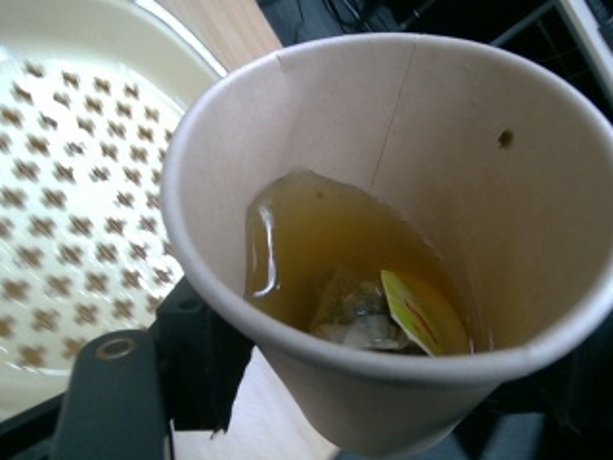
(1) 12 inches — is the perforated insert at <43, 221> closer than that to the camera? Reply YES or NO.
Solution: YES
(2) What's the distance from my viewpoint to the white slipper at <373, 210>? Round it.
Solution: white slipper not found
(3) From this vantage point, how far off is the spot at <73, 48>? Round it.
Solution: ~7 inches
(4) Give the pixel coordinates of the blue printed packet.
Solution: not in the image
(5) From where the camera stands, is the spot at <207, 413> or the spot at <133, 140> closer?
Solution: the spot at <207, 413>
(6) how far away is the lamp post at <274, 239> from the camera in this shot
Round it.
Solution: can't see any lamp post
